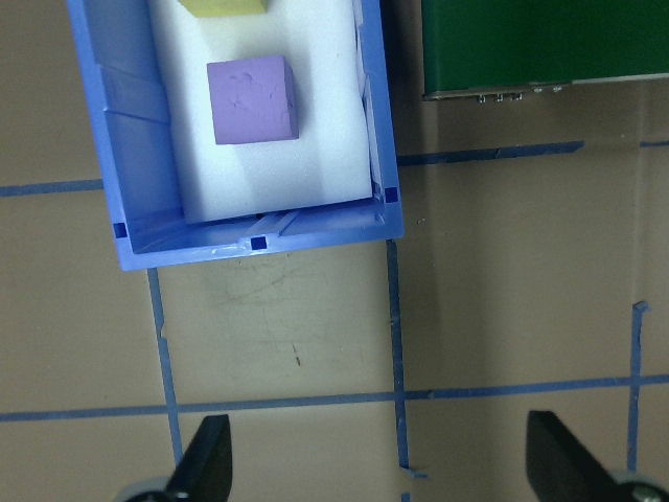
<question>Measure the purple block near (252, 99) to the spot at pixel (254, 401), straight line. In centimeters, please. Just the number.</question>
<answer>31.6</answer>
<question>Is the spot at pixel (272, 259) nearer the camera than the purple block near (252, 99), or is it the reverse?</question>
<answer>purple block near (252, 99)</answer>
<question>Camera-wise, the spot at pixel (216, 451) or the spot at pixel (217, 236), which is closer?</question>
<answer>spot at pixel (216, 451)</answer>
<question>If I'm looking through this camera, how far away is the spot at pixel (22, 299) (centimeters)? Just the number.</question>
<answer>50.8</answer>
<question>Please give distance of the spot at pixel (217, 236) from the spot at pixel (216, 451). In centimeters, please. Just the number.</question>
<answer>27.4</answer>
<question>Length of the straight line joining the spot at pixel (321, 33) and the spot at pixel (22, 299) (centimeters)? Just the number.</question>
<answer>40.8</answer>
